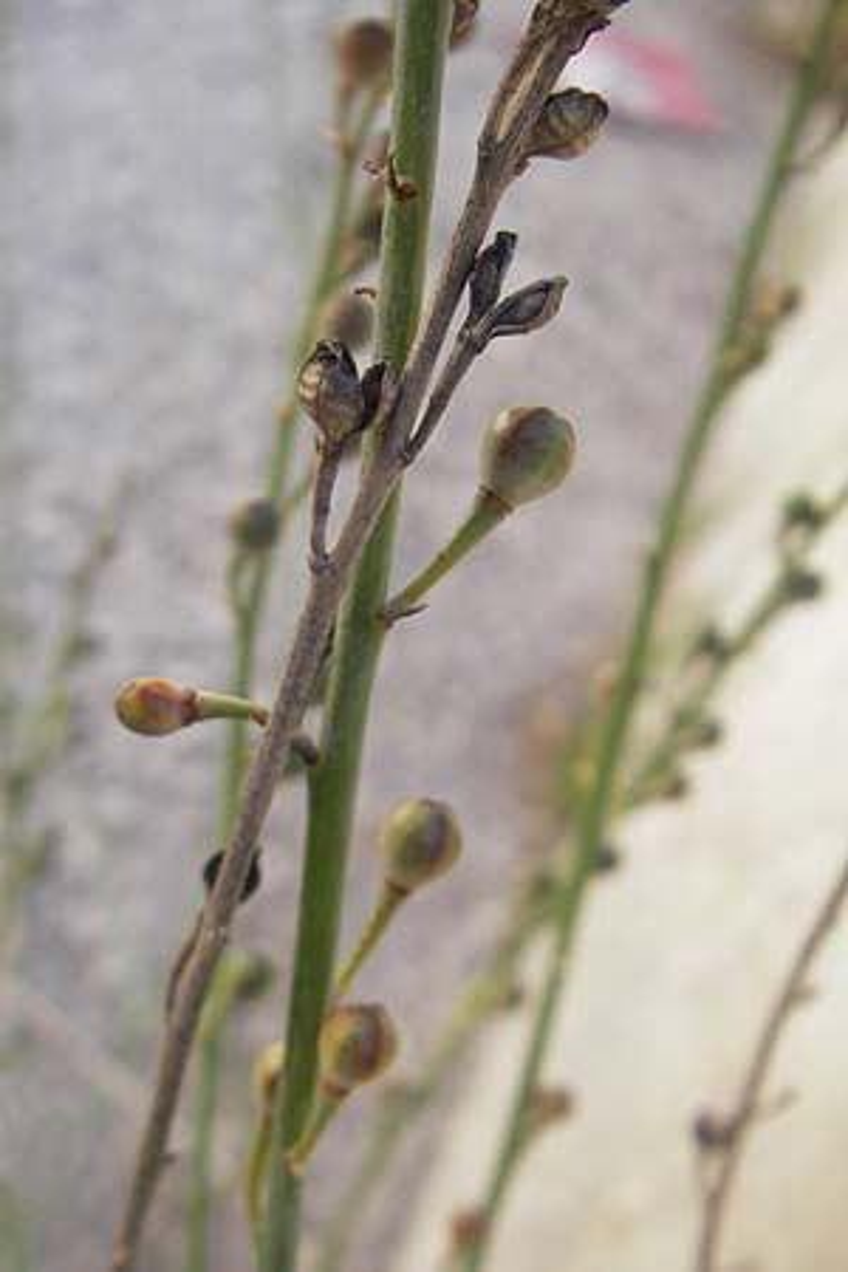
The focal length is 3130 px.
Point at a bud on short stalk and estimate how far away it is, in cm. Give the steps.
Position in the image: (501, 490)
Opposite edges: (388, 626), (558, 416)
Size in the image = sqrt((558 - 388)**2 + (626 - 416)**2) = 270 px
Physical size ~ 1.7 cm
Depth = focal length * physical size / size in the image = 3130 * 1.7 / 270 = 19.7 cm
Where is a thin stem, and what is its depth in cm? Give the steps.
Position in the image: (448, 555)
Opposite edges: (385, 623), (498, 501)
Size in the image = sqrt((498 - 385)**2 + (623 - 501)**2) = 166 px
Physical size ~ 1.1 cm
Depth = focal length * physical size / size in the image = 3130 * 1.1 / 166 = 20.7 cm
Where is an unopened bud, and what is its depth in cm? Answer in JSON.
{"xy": [179, 708], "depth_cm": 20.9}
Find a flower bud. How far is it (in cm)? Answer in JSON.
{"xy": [332, 391], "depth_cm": 18.3}
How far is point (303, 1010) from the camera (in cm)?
21.9
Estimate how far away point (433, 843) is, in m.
0.22
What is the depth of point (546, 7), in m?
0.17
